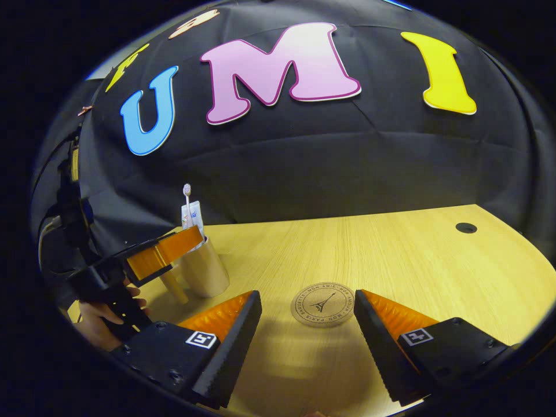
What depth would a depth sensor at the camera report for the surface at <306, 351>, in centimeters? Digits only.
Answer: 15.1
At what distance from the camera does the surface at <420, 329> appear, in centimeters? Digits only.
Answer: 5.3
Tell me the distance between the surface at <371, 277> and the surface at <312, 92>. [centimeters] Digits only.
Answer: 42.1
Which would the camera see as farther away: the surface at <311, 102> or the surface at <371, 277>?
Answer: surface at <311, 102>
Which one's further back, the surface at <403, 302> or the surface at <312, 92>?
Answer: surface at <312, 92>
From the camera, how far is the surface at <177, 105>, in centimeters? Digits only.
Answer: 39.2
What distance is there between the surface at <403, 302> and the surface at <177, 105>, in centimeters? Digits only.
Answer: 69.2
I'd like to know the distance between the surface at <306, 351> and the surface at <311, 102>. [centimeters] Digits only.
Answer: 48.1
